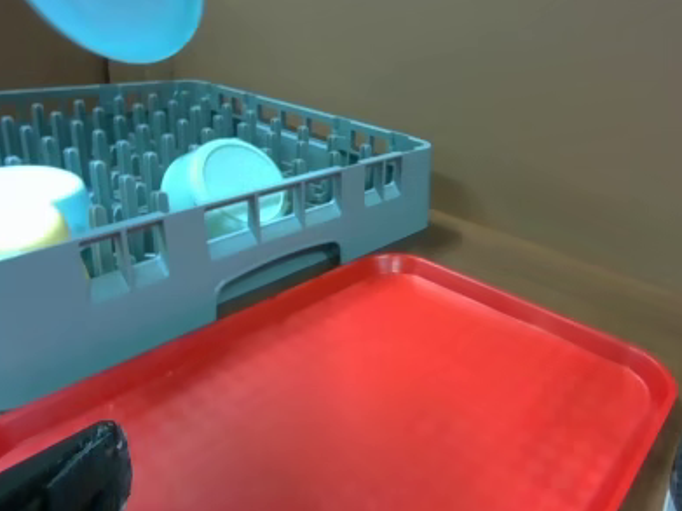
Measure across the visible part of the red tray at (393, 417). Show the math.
Actual size ≈ 41.2 cm
Edges: (30, 406), (670, 406)
Apparent size = 670 - 30 = 640 px
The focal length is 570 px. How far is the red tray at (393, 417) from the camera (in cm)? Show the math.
Distance = focal length × actual size / apparent size = 570 × 41.2 / 640 = 36.7 cm
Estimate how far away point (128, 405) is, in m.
0.36
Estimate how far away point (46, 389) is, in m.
0.36
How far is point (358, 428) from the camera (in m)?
0.36
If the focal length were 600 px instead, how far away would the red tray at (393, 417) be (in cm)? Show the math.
Distance = focal length × actual size / apparent size = 600 × 41.2 / 640 = 38.6 cm
